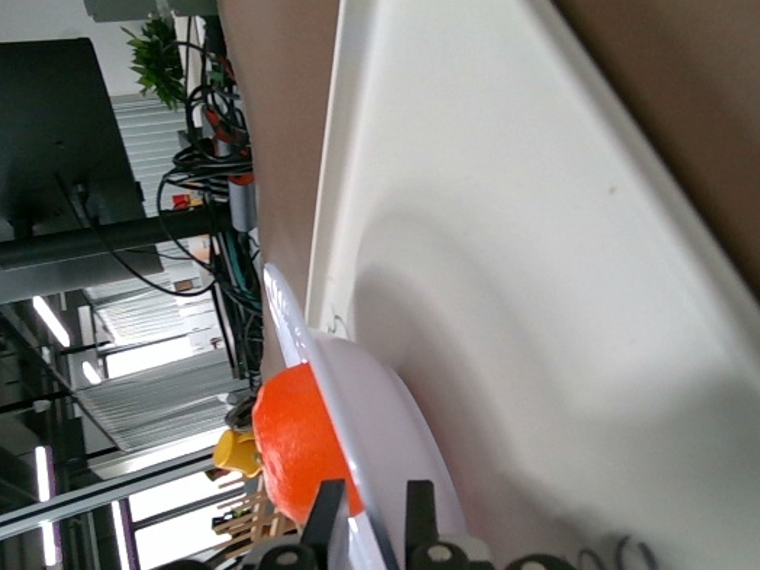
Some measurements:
Relative to the gripper's current aim, how far over and up or down is the orange, in centimetres?
=> 3.3 cm left / 0.2 cm up
Does the TCP fall short of the orange after 2.3 cm along its heading? (Y/N)
=> Y
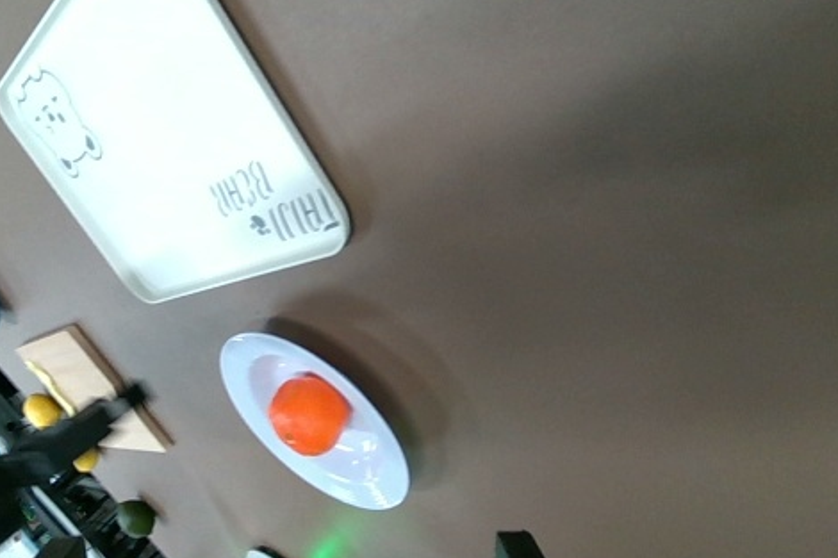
Does the TCP fall short of the orange @ 309,412 after 80 cm along its heading? (Y/N)
=> N
